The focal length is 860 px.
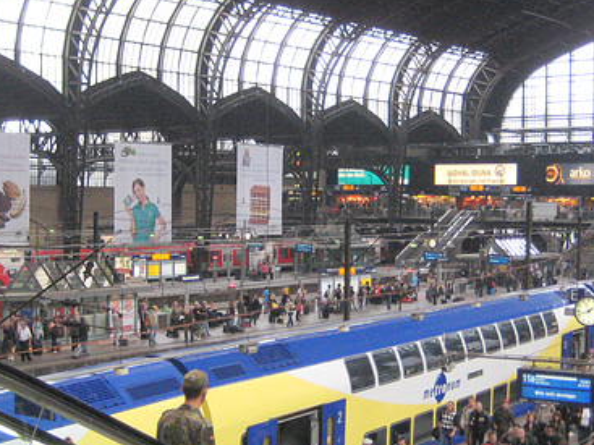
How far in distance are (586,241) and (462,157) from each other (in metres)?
21.4

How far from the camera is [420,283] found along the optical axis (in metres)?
40.9

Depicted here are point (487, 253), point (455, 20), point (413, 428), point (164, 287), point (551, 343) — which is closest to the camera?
point (413, 428)

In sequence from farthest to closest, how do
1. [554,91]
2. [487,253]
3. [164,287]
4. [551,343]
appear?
[554,91] → [487,253] → [164,287] → [551,343]

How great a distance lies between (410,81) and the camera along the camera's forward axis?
2752 inches

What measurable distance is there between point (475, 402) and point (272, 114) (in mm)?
42381

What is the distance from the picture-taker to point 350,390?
14.9m

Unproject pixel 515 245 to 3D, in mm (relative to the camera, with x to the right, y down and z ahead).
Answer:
(14160, 1465, 54901)

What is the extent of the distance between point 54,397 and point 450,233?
4977 cm

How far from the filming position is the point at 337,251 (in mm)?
40556

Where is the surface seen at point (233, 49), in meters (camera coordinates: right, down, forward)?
(-3.93, -10.86, 54.48)

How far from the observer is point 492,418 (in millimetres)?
18003

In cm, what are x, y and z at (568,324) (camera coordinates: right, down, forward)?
(741, 278, 2296)

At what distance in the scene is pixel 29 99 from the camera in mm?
46400

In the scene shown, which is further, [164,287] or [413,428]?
[164,287]

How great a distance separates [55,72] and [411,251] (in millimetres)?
21301

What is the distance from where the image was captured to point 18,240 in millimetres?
27423

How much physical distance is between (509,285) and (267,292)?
696 inches

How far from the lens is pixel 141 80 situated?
4594cm

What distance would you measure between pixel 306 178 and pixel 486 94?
91.1ft

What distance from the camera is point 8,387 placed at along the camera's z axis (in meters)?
4.43

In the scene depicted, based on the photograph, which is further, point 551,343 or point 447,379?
point 551,343

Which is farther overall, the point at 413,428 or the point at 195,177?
the point at 195,177
